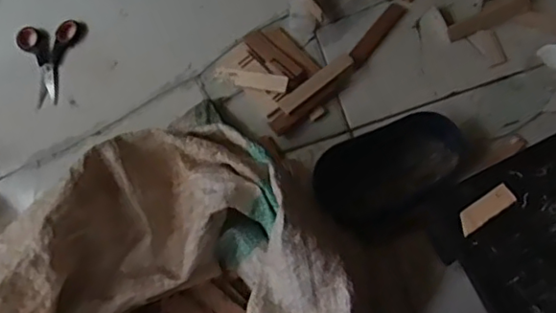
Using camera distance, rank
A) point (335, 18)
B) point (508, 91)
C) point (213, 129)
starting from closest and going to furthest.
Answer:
1. point (213, 129)
2. point (508, 91)
3. point (335, 18)

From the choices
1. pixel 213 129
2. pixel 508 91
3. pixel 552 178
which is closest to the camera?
pixel 552 178

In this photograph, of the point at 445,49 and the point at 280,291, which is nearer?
the point at 280,291

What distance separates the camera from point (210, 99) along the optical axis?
0.719 m

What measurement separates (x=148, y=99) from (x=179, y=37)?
0.275 ft

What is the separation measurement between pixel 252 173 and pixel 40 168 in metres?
0.312

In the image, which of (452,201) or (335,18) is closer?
(452,201)

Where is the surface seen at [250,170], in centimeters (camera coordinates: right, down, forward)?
(-2.1, 1.2, 53.7)

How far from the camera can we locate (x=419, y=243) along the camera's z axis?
60.4 cm

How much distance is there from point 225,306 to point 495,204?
0.921 ft

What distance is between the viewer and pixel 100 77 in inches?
30.18

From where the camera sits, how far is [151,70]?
75.4 cm

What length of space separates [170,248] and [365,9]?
0.356 m

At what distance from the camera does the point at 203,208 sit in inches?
20.80

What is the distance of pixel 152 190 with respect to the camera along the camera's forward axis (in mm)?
568

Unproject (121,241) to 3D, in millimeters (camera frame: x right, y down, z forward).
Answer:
(-134, 74, 577)

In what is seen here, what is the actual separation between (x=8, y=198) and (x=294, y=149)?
1.044ft

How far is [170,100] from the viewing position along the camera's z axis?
0.738 meters

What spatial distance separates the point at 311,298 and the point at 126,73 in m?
0.396

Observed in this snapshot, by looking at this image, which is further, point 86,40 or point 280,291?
point 86,40

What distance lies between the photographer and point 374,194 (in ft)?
2.011

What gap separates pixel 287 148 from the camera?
0.680m

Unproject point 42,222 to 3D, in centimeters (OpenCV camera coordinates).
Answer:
(-17.4, 4.9, 50.5)
